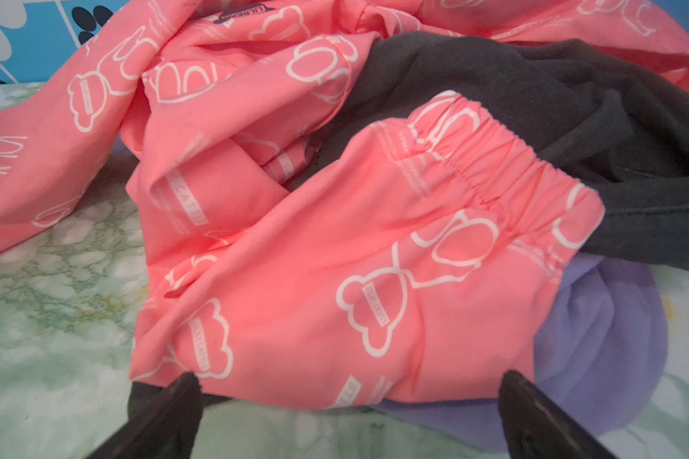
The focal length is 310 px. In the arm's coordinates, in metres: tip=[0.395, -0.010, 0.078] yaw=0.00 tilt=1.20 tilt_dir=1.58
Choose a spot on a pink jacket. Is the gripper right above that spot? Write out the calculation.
Pink jacket: at (359, 254)
Where the gripper would land: (344, 404)
Error right in the picture ≈ 0.007 m
Error up in the picture ≈ 0.043 m
Picture right, in the arm's axes = (cos(yaw), sin(yaw)) = (cos(0.00), sin(0.00)) = (1.000, 0.000)
Picture up, in the arm's axes = (-sin(yaw), cos(yaw)) = (0.000, 1.000)
Move = error right * picture right + error up * picture up = 0.007 * (1.000, 0.000) + 0.043 * (0.000, 1.000) = (0.007, 0.043) m
Target = tip + move = (0.395, -0.010) + (0.007, 0.043) = (0.402, 0.033) m
Distance to move = sqrt(0.007^2 + 0.043^2) = 0.044 m
Lined up (within 0.02 m)? 0.044 >= 0.02, so no
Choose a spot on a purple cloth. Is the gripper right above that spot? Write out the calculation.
Purple cloth: at (598, 349)
Where the gripper would land: (344, 404)
Error right in the picture ≈ 0.109 m
Error up in the picture ≈ 0.020 m
Picture right, in the arm's axes = (cos(yaw), sin(yaw)) = (cos(0.00), sin(0.00)) = (1.000, 0.000)
Picture up, in the arm's axes = (-sin(yaw), cos(yaw)) = (0.000, 1.000)
Move = error right * picture right + error up * picture up = 0.109 * (1.000, 0.000) + 0.020 * (0.000, 1.000) = (0.109, 0.020) m
Target = tip + move = (0.395, -0.010) + (0.109, 0.020) = (0.504, 0.010) m
Distance to move = sqrt(0.109^2 + 0.020^2) = 0.111 m
Lined up (within 0.02 m)? 0.111 >= 0.02, so no
